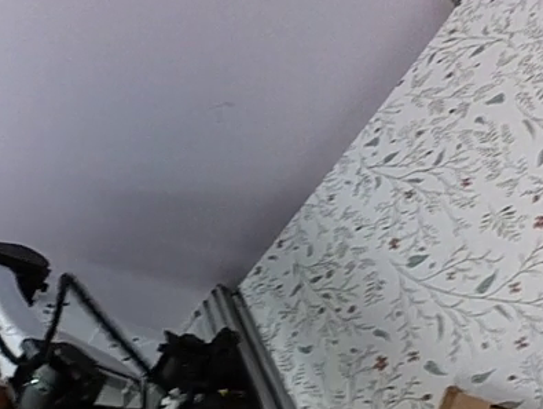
Point <518, 371> lies at roughly 39.9 cm from the camera.
Measured from the camera, point <96, 222> sits behind point <10, 139> by 10.7 cm.
The camera sees point <127, 117> at a depth of 71.5 cm.
The estimated depth of point <193, 36> from the camera is 69.5 cm.
From where the picture was taken, point <213, 300> is about 88.4 cm away.
